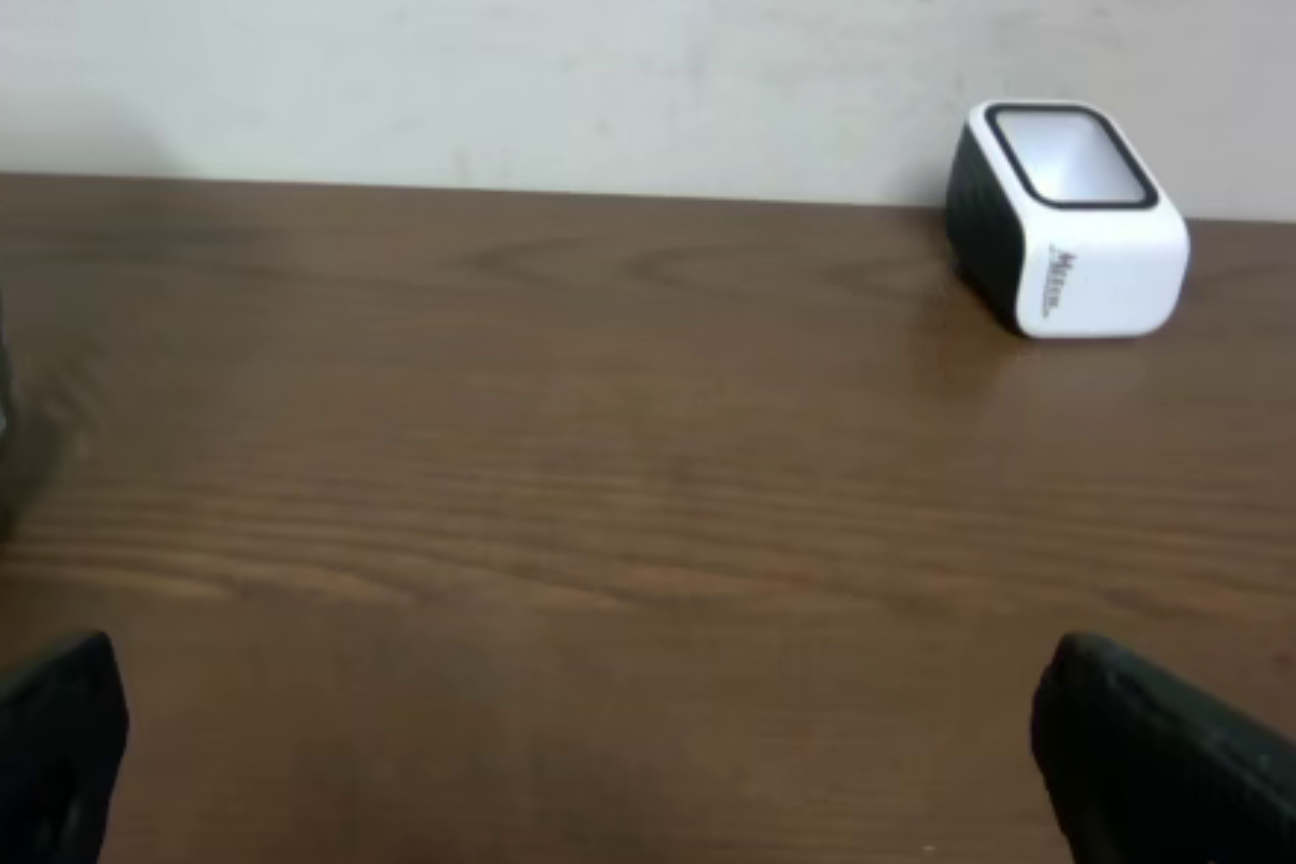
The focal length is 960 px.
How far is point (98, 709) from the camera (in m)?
0.095
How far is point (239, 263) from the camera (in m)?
0.522
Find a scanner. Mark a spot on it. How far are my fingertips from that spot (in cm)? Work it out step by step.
Where the fingertips would meet: at (566, 682), depth ≈ 9.5 cm
Scanner: at (1071, 213), depth ≈ 46.4 cm
Ahead = object depth − fingertip depth = 46.4 − 9.5 = 36.9 cm
Right of the fingertips ≈ 24.3 cm
Down from the fingertips ≈ -9.8 cm
Straight-line distance = √(ahead² + right² + down²) = √(36.9² + 24.3² + (-9.8)²) = 45.3 cm
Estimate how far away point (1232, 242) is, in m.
0.601
